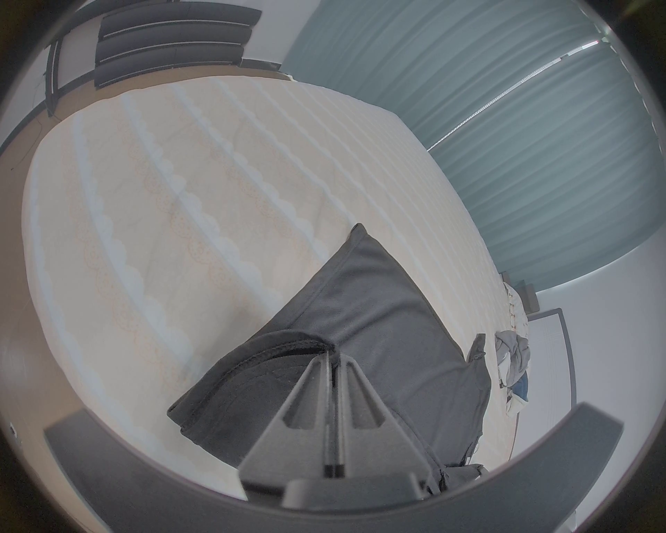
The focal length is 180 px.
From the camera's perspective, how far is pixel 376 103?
3.715 ft

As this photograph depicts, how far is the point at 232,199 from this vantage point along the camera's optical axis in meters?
0.158

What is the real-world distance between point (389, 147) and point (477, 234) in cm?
83.3

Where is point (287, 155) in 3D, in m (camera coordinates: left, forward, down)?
(0.062, 0.221, -0.154)

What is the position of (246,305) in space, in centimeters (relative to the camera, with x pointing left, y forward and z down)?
(6.9, 13.6, 3.2)

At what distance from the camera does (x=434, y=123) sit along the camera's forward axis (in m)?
1.005

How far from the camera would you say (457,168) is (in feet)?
3.630

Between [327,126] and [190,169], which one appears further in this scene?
[327,126]

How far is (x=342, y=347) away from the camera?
16.7cm

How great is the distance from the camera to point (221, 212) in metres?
0.147

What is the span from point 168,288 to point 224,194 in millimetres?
102

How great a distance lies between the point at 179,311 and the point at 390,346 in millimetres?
218

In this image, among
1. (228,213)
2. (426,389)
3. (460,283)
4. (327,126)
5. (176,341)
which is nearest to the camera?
(176,341)

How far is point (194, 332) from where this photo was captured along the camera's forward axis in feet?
0.351

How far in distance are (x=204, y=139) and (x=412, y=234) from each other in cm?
37.0

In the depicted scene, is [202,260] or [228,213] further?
[228,213]

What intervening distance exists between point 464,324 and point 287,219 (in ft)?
1.484

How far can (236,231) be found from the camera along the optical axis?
0.493 feet

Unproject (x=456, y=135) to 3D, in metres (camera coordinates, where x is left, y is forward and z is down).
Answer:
(-0.911, 0.966, -0.965)

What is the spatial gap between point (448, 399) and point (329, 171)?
434mm

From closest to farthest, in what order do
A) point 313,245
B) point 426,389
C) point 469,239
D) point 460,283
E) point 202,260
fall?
point 202,260, point 313,245, point 426,389, point 460,283, point 469,239

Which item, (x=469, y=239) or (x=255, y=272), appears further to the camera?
(x=469, y=239)

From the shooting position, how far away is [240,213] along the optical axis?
15.8 centimetres
